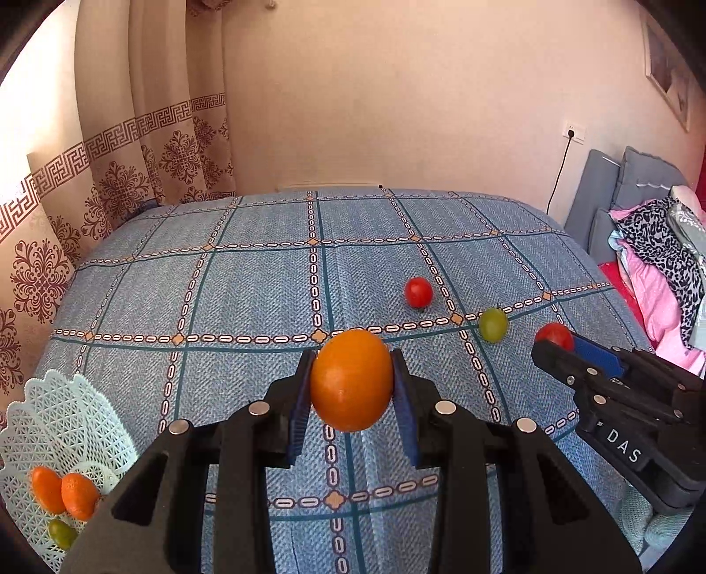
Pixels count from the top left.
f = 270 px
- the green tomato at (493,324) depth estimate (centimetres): 20.9
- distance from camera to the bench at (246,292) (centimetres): 24.5
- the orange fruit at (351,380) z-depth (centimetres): 9.5
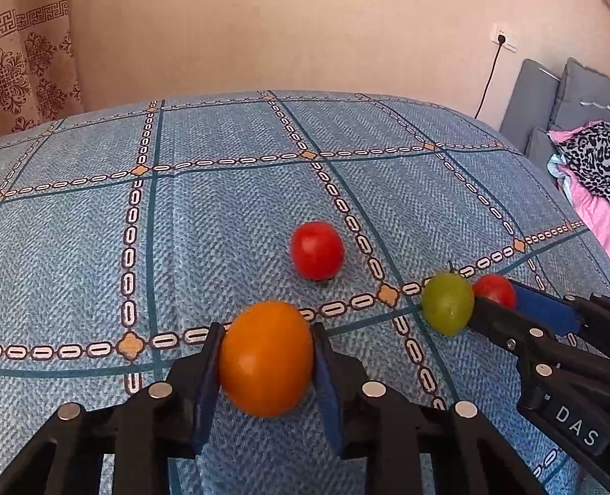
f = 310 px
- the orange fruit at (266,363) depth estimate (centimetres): 9.3
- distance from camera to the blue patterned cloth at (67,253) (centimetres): 13.3
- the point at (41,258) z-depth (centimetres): 12.6
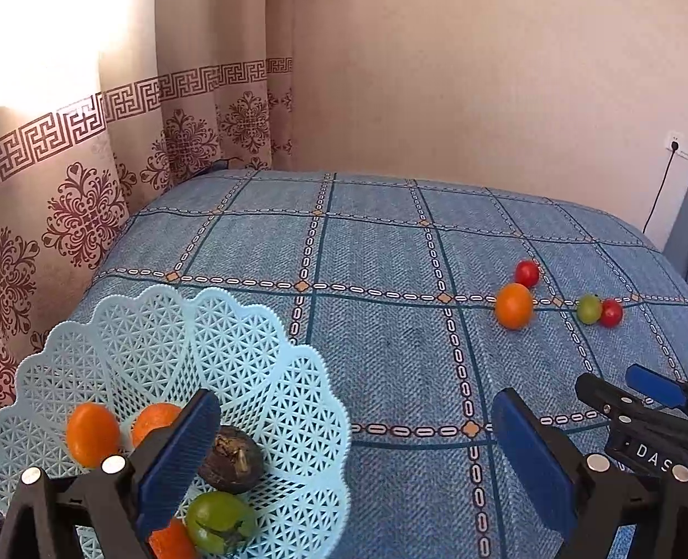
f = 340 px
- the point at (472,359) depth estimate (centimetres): 24.1
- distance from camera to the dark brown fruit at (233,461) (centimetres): 14.6
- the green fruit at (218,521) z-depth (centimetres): 11.7
